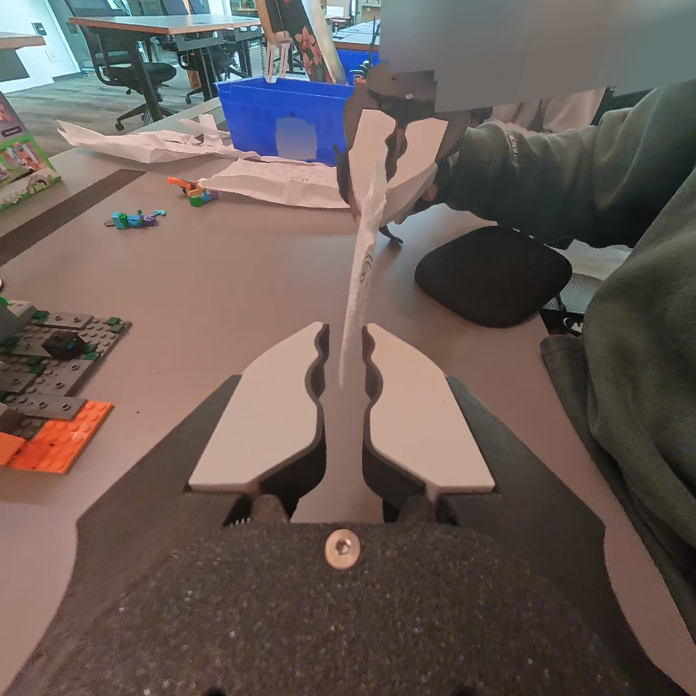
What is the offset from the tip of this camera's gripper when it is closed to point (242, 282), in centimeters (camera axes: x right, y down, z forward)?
(-11.1, -6.0, 16.6)

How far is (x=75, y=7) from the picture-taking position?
7.545 ft

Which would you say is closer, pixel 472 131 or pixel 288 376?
pixel 288 376

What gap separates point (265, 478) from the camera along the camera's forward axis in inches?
2.50

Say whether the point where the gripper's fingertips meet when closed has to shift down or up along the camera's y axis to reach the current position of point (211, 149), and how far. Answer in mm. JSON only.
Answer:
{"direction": "up", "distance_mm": 367}

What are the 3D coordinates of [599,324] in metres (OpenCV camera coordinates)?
(0.196, -0.018, 0.228)

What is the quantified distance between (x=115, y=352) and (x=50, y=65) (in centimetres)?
663.2

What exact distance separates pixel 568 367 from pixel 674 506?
0.106m

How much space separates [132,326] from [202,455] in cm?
25.4

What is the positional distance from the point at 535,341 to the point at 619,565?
0.561 ft

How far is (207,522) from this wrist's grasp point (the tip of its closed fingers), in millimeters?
101

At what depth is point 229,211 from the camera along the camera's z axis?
0.415 metres

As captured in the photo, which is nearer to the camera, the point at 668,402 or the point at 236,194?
the point at 668,402

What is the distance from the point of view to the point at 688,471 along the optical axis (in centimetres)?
15.2

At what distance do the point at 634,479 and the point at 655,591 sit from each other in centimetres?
5.5

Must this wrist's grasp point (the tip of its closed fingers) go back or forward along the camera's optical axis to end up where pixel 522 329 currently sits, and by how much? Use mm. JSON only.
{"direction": "forward", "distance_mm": 139}

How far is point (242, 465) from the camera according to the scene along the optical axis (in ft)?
0.217

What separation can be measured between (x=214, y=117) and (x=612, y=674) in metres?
1.079

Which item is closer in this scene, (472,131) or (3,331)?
(3,331)

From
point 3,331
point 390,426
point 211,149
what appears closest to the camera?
point 390,426

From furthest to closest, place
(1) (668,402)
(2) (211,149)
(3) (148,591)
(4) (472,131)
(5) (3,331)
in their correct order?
(2) (211,149) > (4) (472,131) > (5) (3,331) > (1) (668,402) > (3) (148,591)

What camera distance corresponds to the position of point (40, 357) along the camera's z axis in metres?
0.227

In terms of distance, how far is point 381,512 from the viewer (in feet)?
0.570

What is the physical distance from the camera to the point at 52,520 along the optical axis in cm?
16.3

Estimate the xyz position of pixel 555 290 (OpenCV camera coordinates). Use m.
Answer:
(0.218, -0.060, 0.307)

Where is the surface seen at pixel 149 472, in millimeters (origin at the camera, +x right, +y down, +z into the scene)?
(-43, 27, 64)

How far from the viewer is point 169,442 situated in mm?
71
